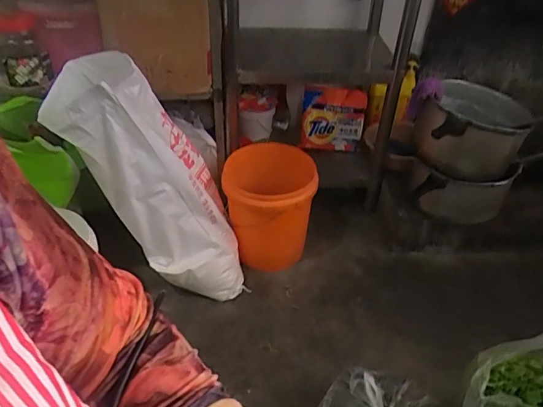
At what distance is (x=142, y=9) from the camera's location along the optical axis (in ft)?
3.98

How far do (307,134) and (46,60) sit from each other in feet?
3.30

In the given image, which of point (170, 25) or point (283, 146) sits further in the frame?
point (283, 146)

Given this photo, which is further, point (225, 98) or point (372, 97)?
point (372, 97)

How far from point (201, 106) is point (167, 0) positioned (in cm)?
56.5

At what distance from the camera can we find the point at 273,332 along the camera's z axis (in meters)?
1.42

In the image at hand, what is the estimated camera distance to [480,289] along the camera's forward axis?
1736 mm

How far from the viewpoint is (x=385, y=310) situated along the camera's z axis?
1.78 m

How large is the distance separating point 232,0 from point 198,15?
0.332 feet

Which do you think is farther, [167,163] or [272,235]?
[272,235]

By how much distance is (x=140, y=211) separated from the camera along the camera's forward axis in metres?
1.30

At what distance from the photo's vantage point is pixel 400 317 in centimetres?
173.8

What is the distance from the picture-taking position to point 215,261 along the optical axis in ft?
4.84

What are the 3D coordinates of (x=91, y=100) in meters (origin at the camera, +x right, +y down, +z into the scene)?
(-0.424, -0.242, 1.102)

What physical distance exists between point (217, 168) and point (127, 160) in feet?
1.18

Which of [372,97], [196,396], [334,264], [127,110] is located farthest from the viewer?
[372,97]

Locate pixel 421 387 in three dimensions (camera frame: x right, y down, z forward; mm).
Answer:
(386, 473, 1202)

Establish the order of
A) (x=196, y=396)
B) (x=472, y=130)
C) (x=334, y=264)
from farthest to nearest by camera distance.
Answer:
(x=334, y=264)
(x=472, y=130)
(x=196, y=396)

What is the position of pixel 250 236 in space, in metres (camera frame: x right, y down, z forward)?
(-0.074, 0.114, 1.601)

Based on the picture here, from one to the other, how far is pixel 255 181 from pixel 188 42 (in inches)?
24.02

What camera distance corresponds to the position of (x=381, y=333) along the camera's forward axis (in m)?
1.48

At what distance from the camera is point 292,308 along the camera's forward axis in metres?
1.51

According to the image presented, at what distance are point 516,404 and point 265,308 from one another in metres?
0.78
